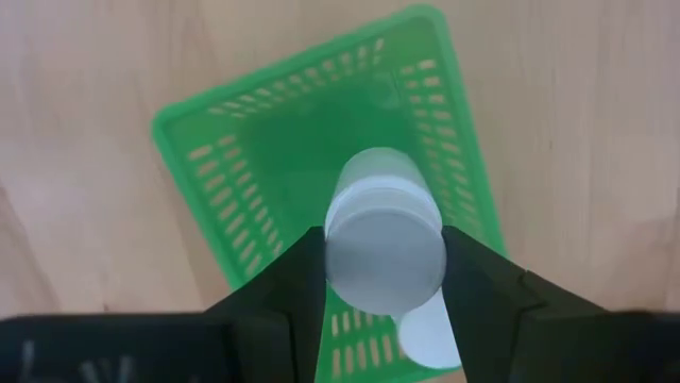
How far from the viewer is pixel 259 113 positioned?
0.17m

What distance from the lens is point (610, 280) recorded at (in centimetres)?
20.5

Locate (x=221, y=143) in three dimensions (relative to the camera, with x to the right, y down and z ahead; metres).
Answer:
(-0.054, -0.022, 0.159)

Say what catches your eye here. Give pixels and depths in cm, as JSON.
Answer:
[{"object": "white pill bottle", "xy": [383, 229], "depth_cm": 9.3}]

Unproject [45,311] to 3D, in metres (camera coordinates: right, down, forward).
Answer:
(-0.192, 0.078, 0.222)

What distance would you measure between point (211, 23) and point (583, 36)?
18.3 centimetres

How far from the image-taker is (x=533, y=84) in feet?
0.57

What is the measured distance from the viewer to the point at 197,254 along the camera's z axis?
207 mm

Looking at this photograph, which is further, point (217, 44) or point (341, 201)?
point (217, 44)

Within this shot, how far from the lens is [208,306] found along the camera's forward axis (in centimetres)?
21.8

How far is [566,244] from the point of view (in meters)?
0.20

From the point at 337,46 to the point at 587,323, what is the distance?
0.13 meters

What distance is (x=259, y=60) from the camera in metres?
0.17

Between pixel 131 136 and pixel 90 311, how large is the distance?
0.12 meters

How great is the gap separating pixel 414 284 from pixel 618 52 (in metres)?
0.17

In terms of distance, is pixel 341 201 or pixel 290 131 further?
pixel 290 131

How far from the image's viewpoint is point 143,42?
17.4 cm

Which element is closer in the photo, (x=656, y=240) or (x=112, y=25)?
(x=112, y=25)
